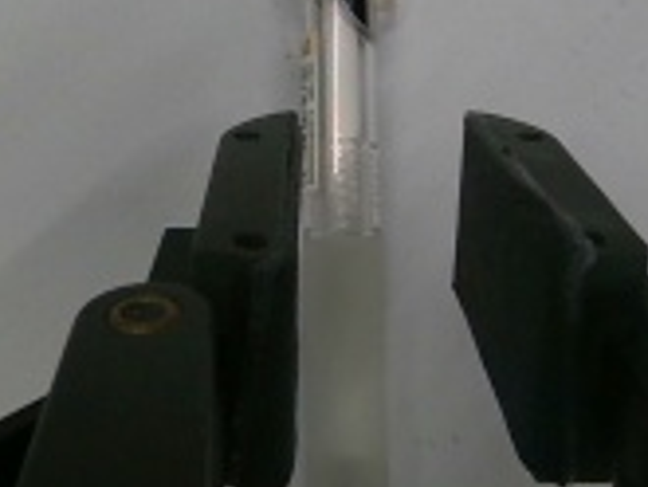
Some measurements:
Input: For the point at (390, 414) and the point at (575, 320), whose distance to the camera is larger?
Output: the point at (390, 414)
Input: Can you tell how far the point at (359, 49) is from the camera? A rough figure will do.
Output: roughly 13 centimetres
Input: i need the depth for the point at (453, 398)
A rough figure will do.
Output: roughly 13 centimetres
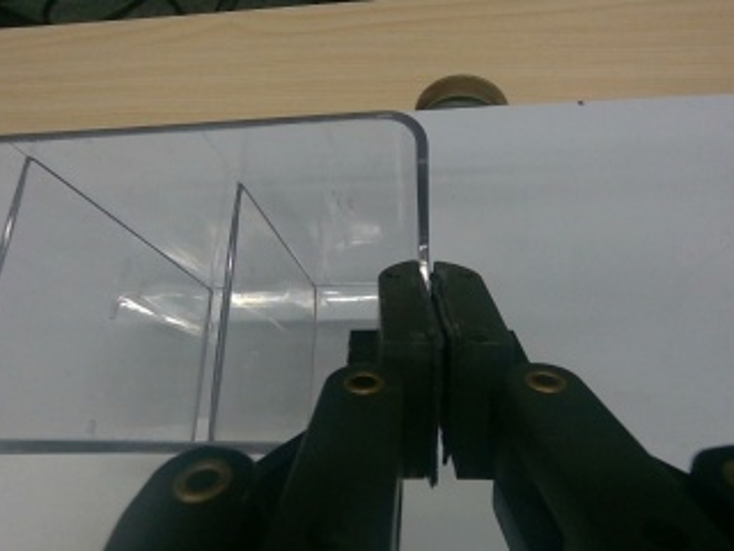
Input: For the point at (487, 407) and the point at (611, 368), whose distance to the camera is larger?
Output: the point at (611, 368)
Input: Can you tell how far the point at (696, 65) is from the camera? A rough figure will do.
Output: roughly 25 centimetres
Input: i need the depth for the point at (670, 334)
A rough figure will do.
Output: roughly 19 centimetres
